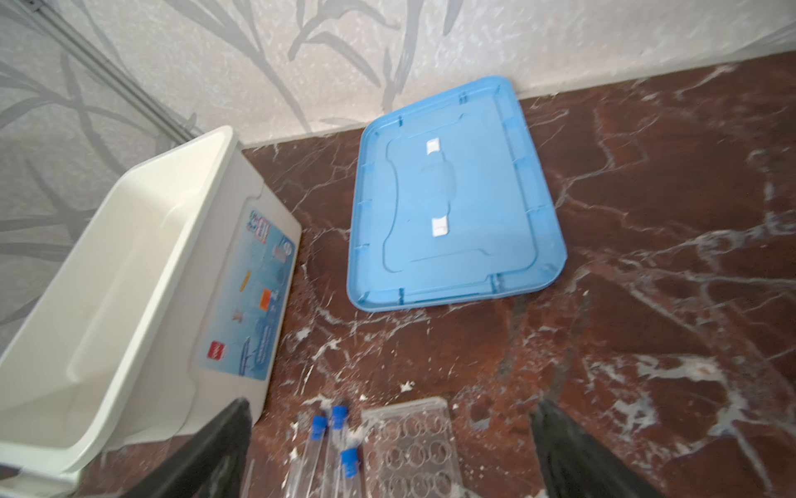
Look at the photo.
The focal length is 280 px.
Q: If the gripper pulled the blue cap located at 319,422 sideways toward itself, which way would the blue cap located at 319,422 slide, right or left, from the camera's view?
A: right
Q: Taking max over x of the image's centre point and the marble located at 656,339, which would be picked, the centre or the object?
A: the object
Q: To keep the marble located at 656,339 from colliding with the blue cap located at 319,422, which sideways direction in the image should it not be moved, right or left?
A: left
